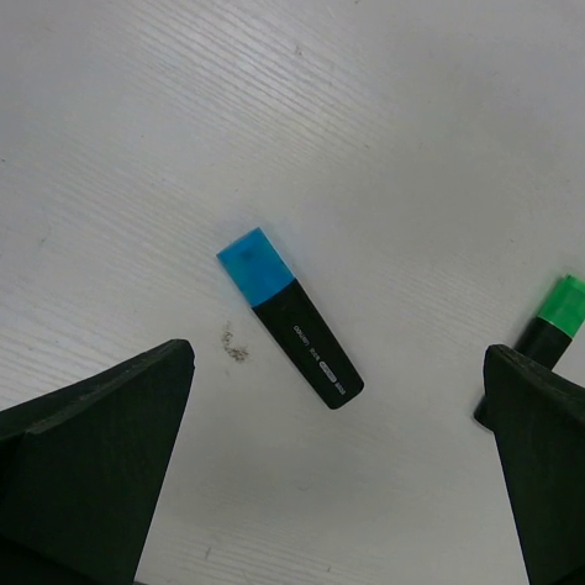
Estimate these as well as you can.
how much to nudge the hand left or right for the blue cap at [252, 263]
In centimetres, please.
From here, 4.5 centimetres left.

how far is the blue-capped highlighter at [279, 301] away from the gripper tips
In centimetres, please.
It's 9.9 centimetres.

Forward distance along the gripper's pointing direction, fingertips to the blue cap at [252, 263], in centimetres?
Approximately 8.1 centimetres.

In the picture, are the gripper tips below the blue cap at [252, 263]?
Yes.

